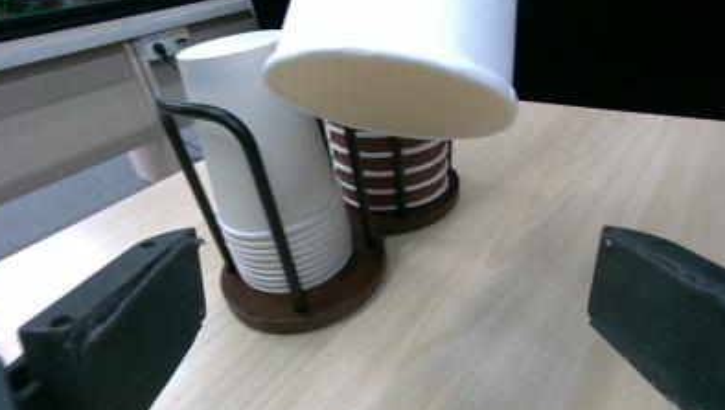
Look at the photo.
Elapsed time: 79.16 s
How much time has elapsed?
79.16 s
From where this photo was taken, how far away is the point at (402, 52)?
The camera sees the point at (402, 52) at a depth of 8.8 cm.
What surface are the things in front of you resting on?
They are on a light wood-grain tabletop.
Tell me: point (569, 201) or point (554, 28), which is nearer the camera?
Between point (569, 201) and point (554, 28), the lens is nearest to point (569, 201).
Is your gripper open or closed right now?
It is open.
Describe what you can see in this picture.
A dark-brown holder with black metal rods stands on a table with stacked white cups and a brown-and-white striped stack, while another white cup appears upside down in front of it near the top.
